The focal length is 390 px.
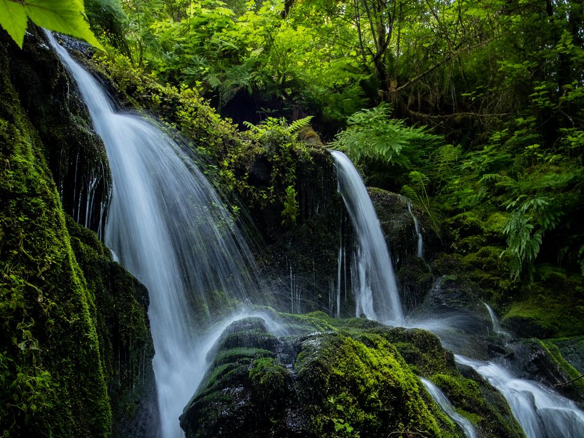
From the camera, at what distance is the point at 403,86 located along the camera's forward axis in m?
10.5

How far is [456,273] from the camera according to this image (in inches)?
294

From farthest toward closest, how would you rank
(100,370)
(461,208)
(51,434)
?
(461,208), (100,370), (51,434)

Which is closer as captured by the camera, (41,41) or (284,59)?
(41,41)

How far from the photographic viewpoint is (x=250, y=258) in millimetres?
6583

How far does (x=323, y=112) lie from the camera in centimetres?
1049

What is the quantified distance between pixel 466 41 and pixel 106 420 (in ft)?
33.2

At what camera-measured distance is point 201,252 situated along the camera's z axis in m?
5.91

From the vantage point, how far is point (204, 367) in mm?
4066

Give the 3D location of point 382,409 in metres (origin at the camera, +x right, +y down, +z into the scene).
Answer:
(0.68, 1.42, 2.88)

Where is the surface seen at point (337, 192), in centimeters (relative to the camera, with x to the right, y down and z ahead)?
(89, -52, 754)

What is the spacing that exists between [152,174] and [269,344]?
3.57 metres

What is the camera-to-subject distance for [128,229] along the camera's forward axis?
511cm

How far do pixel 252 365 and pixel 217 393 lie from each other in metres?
0.32

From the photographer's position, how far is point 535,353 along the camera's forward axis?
5.19 m

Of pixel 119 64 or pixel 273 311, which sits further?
pixel 119 64

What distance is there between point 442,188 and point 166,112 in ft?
20.8

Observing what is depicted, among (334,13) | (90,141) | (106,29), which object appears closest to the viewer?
(90,141)

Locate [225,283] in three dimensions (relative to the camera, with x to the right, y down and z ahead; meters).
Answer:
(-1.02, 0.99, 5.98)

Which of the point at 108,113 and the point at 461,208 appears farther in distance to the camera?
the point at 461,208

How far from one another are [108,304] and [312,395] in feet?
5.71

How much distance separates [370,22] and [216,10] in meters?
3.91

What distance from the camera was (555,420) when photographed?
4289 millimetres
